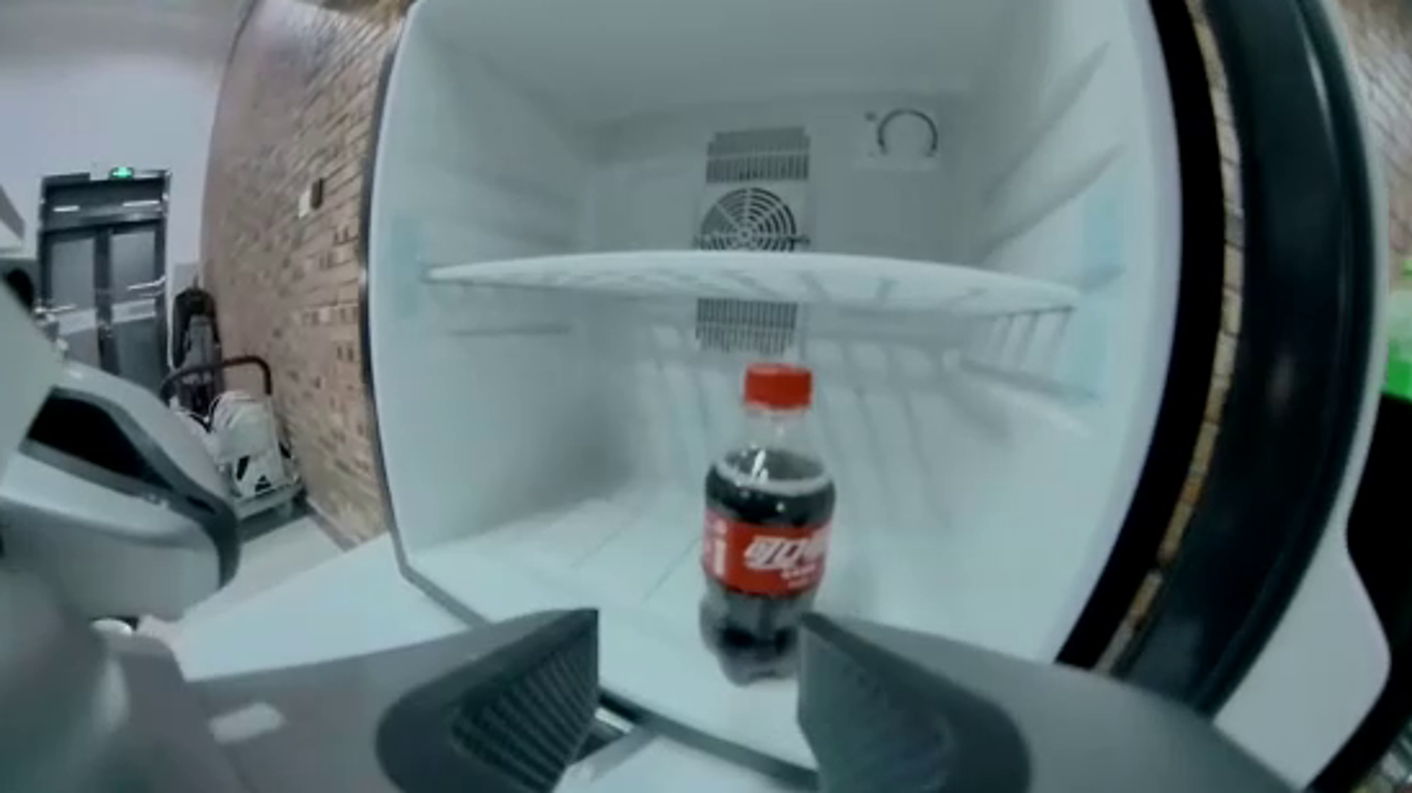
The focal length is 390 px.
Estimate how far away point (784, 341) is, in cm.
31.7
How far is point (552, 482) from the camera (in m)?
0.367
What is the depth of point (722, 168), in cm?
29.8
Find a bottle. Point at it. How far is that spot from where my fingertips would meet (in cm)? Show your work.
Where the fingertips would meet: at (668, 614), depth ≈ 10.7 cm
Bottle: at (771, 498), depth ≈ 15.4 cm
Forward = object depth − fingertip depth = 15.4 − 10.7 = 4.7 cm
Right of the fingertips ≈ 3.9 cm
Down from the fingertips ≈ -2.6 cm
Total distance = √(forward² + right² + down²) = √(4.7² + 3.9² + (-2.6)²) = 6.6 cm
